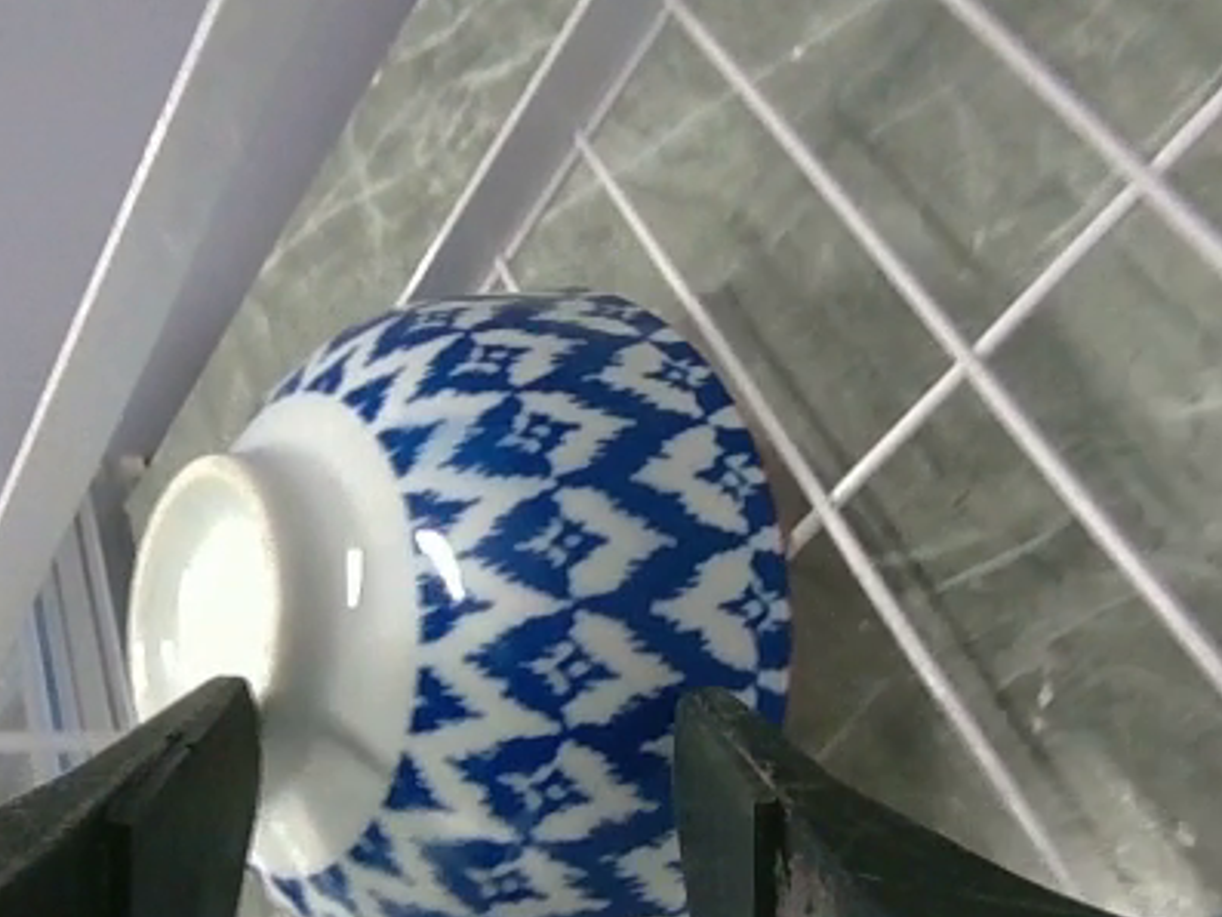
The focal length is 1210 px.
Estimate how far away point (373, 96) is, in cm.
34.3
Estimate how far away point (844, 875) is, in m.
0.084
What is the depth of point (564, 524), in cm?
15.1
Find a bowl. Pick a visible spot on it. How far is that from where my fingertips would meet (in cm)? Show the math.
Where the fingertips would meet: at (487, 691), depth ≈ 14.9 cm
Bowl: at (552, 595), depth ≈ 15.0 cm
Ahead = object depth - fingertip depth = 15.0 - 14.9 = 0.1 cm
Right of the fingertips ≈ 0.8 cm
Down from the fingertips ≈ -1.2 cm
Straight-line distance = √(ahead² + right² + down²) = √(0.1² + 0.8² + (-1.2)²) = 1.4 cm
